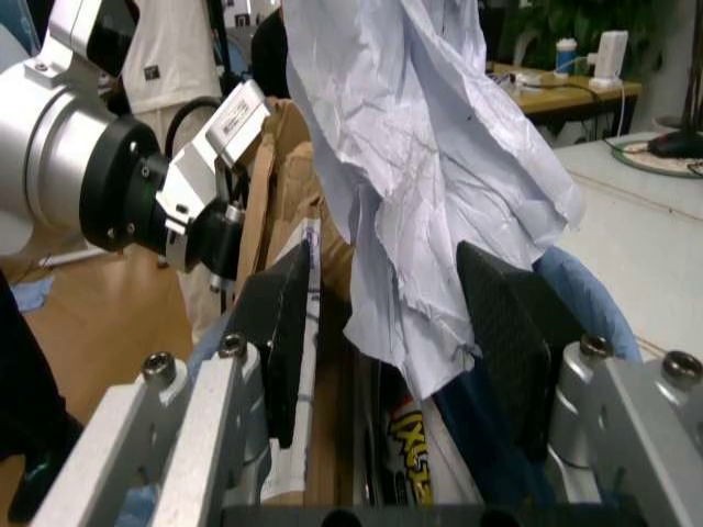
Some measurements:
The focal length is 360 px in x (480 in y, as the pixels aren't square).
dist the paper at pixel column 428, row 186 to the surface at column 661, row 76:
3052 mm.
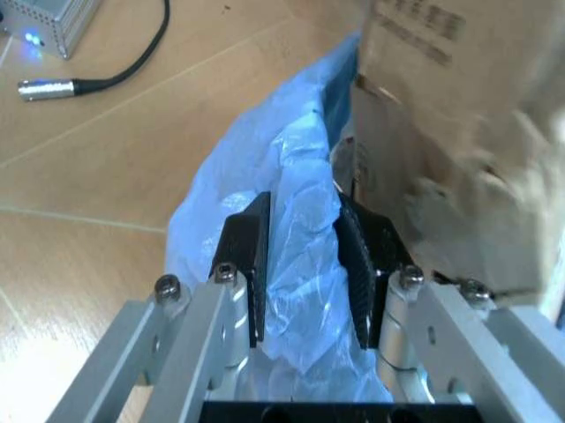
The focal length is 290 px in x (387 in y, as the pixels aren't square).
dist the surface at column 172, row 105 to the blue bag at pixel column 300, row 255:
351 mm.
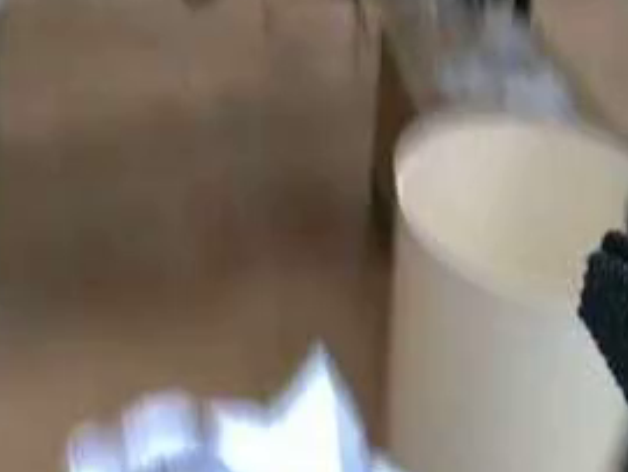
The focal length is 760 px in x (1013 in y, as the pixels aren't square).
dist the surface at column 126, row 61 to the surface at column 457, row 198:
928 mm.
